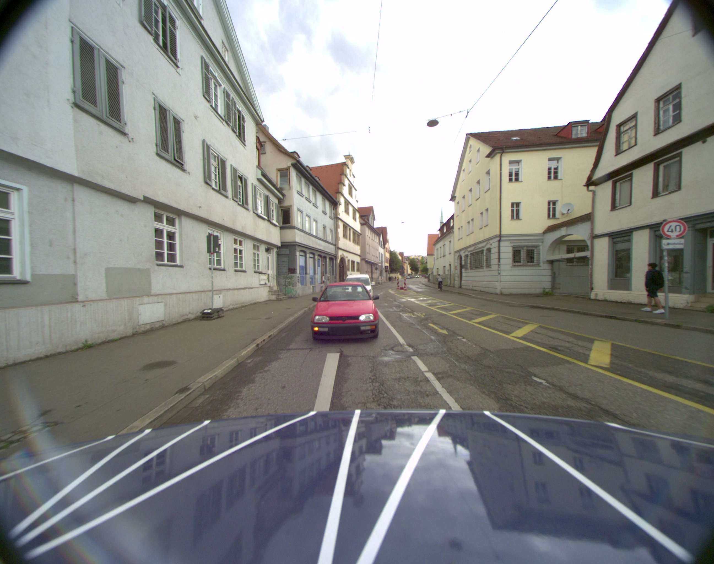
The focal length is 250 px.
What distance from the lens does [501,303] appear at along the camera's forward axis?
574 inches

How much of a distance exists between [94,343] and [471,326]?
9.44 metres

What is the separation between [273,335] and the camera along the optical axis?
706 centimetres

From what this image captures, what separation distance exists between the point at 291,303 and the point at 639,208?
18.1m

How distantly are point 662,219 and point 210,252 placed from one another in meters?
18.2

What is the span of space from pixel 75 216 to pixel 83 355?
2849mm

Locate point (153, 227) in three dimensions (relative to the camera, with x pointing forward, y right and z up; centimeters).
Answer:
(724, -593, 167)

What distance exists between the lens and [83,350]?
5.12m

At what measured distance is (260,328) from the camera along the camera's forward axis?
7876 mm

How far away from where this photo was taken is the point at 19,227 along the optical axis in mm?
4336

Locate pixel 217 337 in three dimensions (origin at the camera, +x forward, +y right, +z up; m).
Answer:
(6.77, -3.80, -1.41)

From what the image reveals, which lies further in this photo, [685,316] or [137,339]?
[685,316]

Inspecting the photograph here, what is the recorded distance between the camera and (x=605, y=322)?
28.3 feet

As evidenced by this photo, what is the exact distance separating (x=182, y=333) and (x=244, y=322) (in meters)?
2.00

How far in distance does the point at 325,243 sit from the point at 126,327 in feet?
61.6

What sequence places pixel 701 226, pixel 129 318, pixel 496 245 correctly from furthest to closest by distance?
pixel 496 245 → pixel 701 226 → pixel 129 318

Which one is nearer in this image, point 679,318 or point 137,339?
point 137,339

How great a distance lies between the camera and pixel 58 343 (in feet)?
15.5

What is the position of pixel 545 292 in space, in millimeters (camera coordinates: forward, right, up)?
(18264, 13643, -527)

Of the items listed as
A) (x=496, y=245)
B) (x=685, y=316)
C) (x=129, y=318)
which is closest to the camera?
(x=129, y=318)

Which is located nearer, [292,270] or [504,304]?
[504,304]

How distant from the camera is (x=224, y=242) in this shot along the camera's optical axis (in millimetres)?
10793

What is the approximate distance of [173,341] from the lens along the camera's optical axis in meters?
6.25
